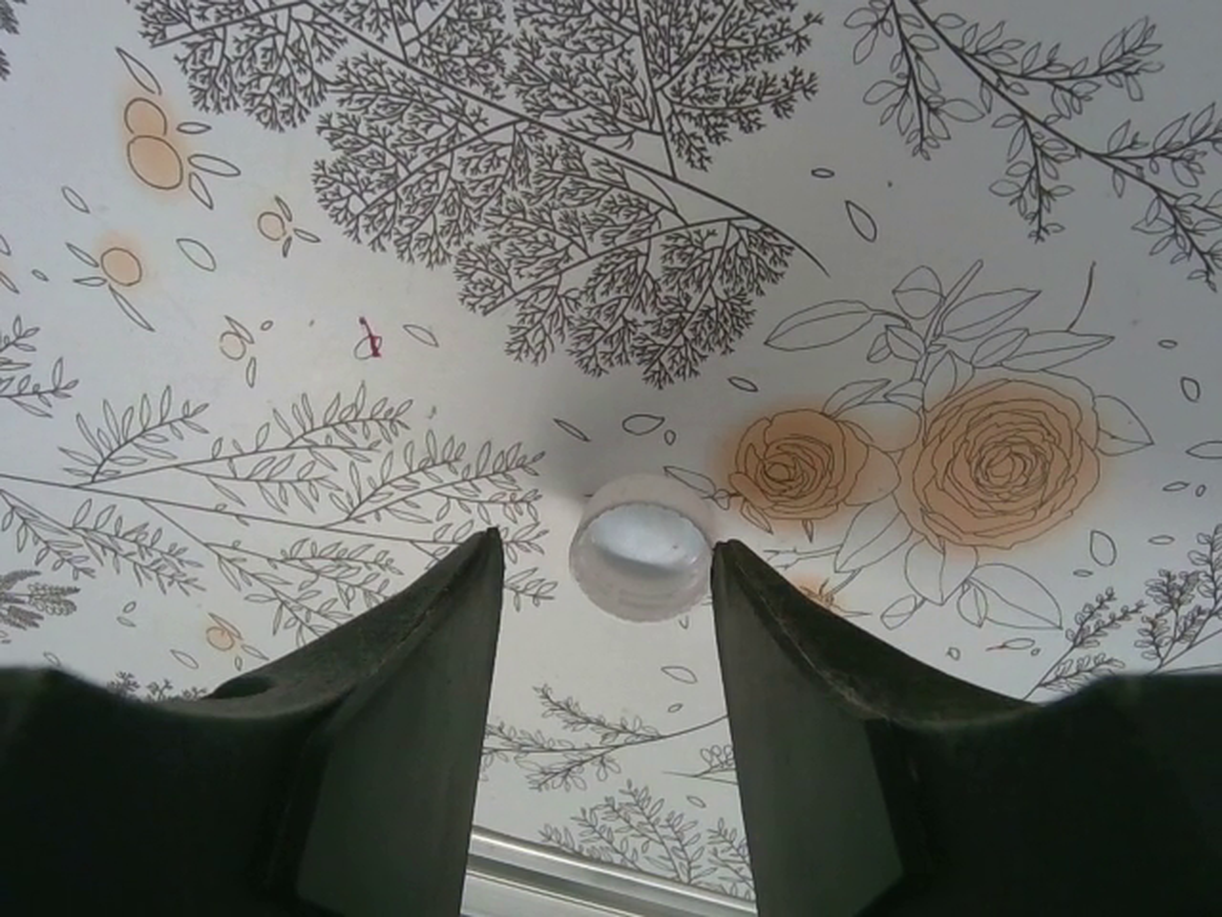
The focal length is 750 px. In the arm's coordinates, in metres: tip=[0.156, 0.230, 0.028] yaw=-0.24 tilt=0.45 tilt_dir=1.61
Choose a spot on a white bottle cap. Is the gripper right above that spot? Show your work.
White bottle cap: at (644, 547)
Going straight down, the gripper lands at: (615, 519)
Error right in the image ≈ 0.007 m
Error up in the image ≈ -0.007 m
Image right, in the arm's axes = (cos(yaw), sin(yaw)) = (cos(-0.24), sin(-0.24)) = (0.971, -0.238)
Image up, in the arm's axes = (-sin(yaw), cos(yaw)) = (0.238, 0.971)
Move = error right × image right + error up × image up = 0.007 × (0.971, -0.238) + (-0.007) × (0.238, 0.971) = (0.005, -0.008) m
New position = tip + move = (0.156, 0.230) + (0.005, -0.008) = (0.161, 0.222) m
Length of the move = √(0.005² + (-0.008)²) = 0.009 m
Lined up (within 0.02 m)? 0.009 < 0.02, so yes
